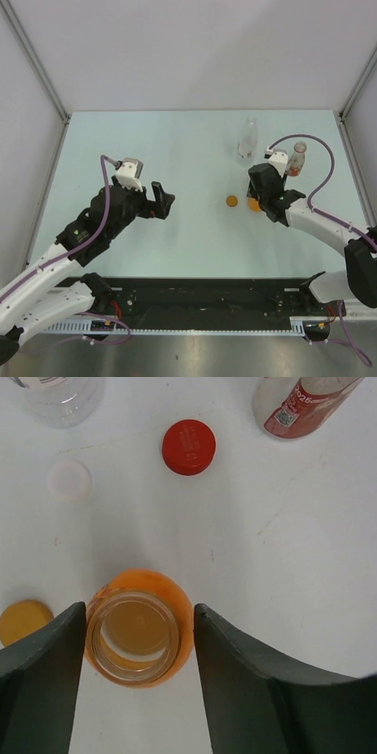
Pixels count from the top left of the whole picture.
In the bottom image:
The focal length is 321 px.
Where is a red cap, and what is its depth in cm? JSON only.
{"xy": [188, 446], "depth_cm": 23.7}
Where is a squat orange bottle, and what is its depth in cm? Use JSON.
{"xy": [136, 637], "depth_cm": 14.5}
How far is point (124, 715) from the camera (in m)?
0.235
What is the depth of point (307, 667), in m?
0.078
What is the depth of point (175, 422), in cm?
24.9
